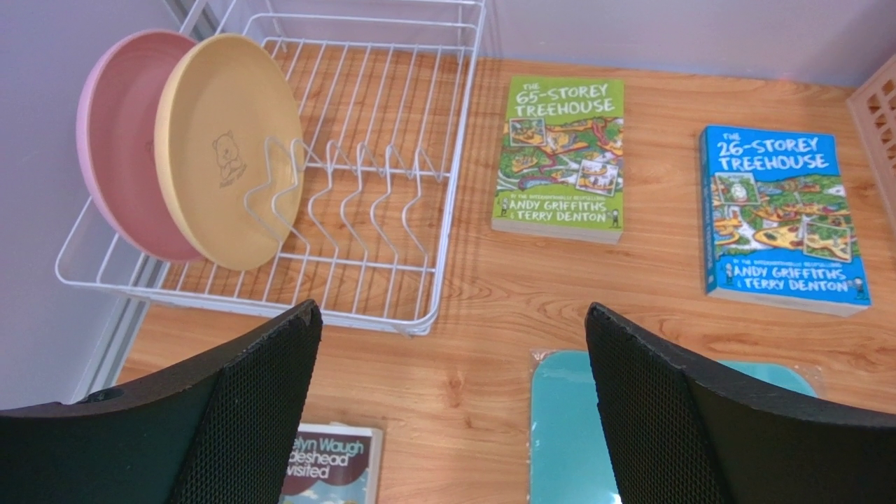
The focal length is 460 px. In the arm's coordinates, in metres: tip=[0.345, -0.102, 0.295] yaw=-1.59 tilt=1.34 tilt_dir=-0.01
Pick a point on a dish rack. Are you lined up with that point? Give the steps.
Dish rack: pixel (358, 211)
Spot straight below the gripper: (465, 421)
Offset right in the image ~ -0.118 m
Offset up in the image ~ 0.216 m
Image right, in the arm's axes = (cos(yaw), sin(yaw)) = (cos(-1.59), sin(-1.59)) = (-0.019, -1.000)
Image up, in the arm's axes = (-sin(yaw), cos(yaw)) = (1.000, -0.019)
Move = offset right * image right + offset up * image up = -0.118 * (-0.019, -1.000) + 0.216 * (1.000, -0.019) = (0.218, 0.114) m
Goal = tip + move = (0.345, -0.102) + (0.218, 0.114) = (0.563, 0.012) m
Distance to move = sqrt(0.218**2 + 0.114**2) = 0.246 m
Lined up (within 0.02 m)? 0.246 >= 0.02, so no
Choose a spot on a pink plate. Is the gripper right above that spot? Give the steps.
Pink plate: pixel (110, 137)
Spot straight below the gripper: (465, 421)
Offset right in the image ~ -0.272 m
Offset up in the image ~ 0.183 m
Image right, in the arm's axes = (cos(yaw), sin(yaw)) = (cos(-1.59), sin(-1.59)) = (-0.019, -1.000)
Image up, in the arm's axes = (-sin(yaw), cos(yaw)) = (1.000, -0.019)
Move = offset right * image right + offset up * image up = -0.272 * (-0.019, -1.000) + 0.183 * (1.000, -0.019) = (0.188, 0.269) m
Goal = tip + move = (0.345, -0.102) + (0.188, 0.269) = (0.533, 0.167) m
Distance to move = sqrt(0.188**2 + 0.269**2) = 0.328 m
Lined up (within 0.02 m)? 0.328 >= 0.02, so no
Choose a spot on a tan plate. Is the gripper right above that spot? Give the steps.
Tan plate: pixel (227, 169)
Spot straight below the gripper: (465, 421)
Offset right in the image ~ -0.211 m
Offset up in the image ~ 0.196 m
Image right, in the arm's axes = (cos(yaw), sin(yaw)) = (cos(-1.59), sin(-1.59)) = (-0.019, -1.000)
Image up, in the arm's axes = (-sin(yaw), cos(yaw)) = (1.000, -0.019)
Move = offset right * image right + offset up * image up = -0.211 * (-0.019, -1.000) + 0.196 * (1.000, -0.019) = (0.200, 0.207) m
Goal = tip + move = (0.345, -0.102) + (0.200, 0.207) = (0.545, 0.105) m
Distance to move = sqrt(0.200**2 + 0.207**2) = 0.288 m
Lined up (within 0.02 m)? 0.288 >= 0.02, so no
